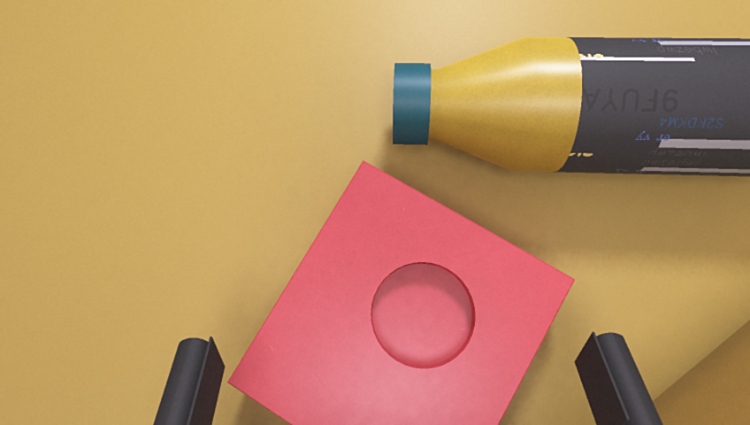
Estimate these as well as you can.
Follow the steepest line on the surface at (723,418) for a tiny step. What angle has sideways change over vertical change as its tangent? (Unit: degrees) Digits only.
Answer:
0
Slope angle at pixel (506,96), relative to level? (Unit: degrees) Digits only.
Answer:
25
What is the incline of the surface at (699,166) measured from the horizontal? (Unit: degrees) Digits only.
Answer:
78
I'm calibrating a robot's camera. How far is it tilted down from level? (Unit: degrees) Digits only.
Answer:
79
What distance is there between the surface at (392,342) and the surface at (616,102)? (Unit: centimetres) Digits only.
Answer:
11
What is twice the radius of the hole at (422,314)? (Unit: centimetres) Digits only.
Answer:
4
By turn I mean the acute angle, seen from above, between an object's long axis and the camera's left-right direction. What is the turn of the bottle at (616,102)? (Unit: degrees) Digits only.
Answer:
2
